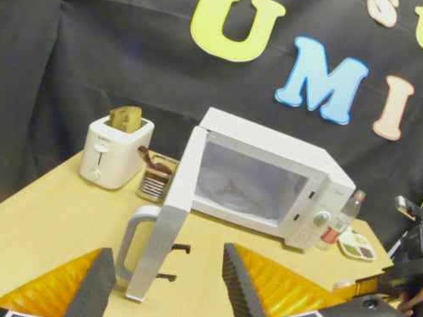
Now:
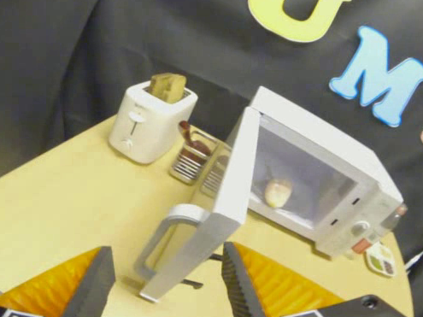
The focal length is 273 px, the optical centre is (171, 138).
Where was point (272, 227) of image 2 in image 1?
[239, 230]
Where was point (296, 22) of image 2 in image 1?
[236, 43]
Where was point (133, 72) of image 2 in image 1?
[94, 109]
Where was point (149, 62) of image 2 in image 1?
[108, 98]
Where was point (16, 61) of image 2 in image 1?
out of view
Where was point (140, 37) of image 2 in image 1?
[96, 74]
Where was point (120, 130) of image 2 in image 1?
[88, 161]
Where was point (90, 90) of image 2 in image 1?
[56, 131]
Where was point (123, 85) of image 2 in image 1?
[86, 121]
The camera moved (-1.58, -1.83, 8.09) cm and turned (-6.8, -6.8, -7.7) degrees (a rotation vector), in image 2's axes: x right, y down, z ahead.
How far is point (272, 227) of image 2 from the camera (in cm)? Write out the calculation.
In image 1: (239, 230)
Lens distortion: too large to triangulate
Estimated depth ≈ 63.3 cm
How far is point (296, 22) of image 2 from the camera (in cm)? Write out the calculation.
In image 1: (236, 43)
Lens distortion: too large to triangulate
Estimated depth ≈ 79.5 cm
